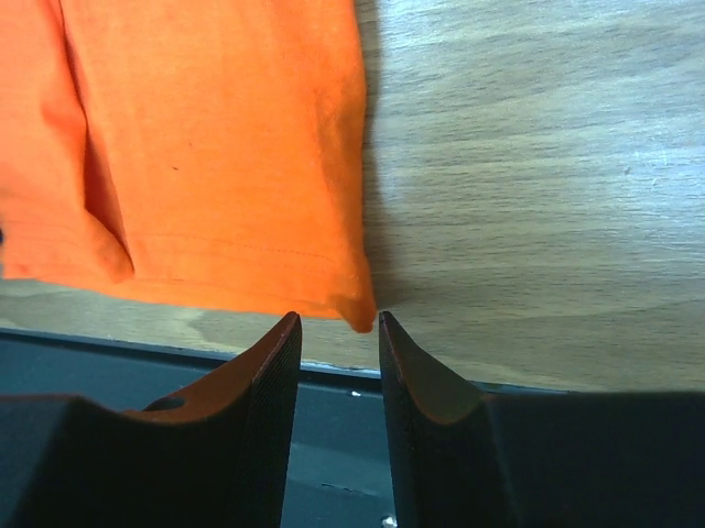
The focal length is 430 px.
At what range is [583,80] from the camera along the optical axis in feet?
0.39

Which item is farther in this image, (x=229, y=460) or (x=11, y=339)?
(x=11, y=339)

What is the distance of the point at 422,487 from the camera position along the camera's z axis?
2.39 inches

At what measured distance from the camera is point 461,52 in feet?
0.41

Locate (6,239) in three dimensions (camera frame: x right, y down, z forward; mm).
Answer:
(-182, -14, 223)

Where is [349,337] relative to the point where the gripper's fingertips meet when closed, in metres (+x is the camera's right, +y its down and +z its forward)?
(0.004, 0.010, 0.033)

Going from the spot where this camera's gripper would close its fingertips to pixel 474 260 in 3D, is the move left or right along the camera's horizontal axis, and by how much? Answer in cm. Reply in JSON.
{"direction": "right", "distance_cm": 4.7}

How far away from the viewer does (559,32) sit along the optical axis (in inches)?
4.56

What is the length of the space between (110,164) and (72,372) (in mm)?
157

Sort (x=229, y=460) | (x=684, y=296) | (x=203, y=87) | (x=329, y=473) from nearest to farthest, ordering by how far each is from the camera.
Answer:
(x=229, y=460) → (x=684, y=296) → (x=203, y=87) → (x=329, y=473)

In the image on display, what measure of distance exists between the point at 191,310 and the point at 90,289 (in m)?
0.06

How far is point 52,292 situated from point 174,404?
0.701ft

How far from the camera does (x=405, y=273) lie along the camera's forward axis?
6.33 inches

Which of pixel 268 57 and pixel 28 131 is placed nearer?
pixel 268 57

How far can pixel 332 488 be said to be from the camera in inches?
8.74

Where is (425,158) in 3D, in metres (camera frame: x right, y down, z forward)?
(0.023, -0.035, 0.142)

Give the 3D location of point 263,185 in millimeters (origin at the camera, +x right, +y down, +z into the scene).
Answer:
(-34, -30, 161)

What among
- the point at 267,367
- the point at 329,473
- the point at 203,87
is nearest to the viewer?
the point at 267,367

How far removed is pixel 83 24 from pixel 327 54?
97 mm

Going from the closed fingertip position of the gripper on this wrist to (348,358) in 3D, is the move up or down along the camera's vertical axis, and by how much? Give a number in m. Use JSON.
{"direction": "down", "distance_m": 0.020}

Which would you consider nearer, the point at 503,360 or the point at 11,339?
the point at 503,360

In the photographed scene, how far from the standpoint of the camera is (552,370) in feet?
0.52

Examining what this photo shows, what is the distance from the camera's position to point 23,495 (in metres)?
0.03

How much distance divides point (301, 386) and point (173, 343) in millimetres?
73

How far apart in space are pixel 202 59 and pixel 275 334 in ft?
0.33

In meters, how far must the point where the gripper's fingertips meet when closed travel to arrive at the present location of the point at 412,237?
0.04

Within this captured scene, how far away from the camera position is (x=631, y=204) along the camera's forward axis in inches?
4.99
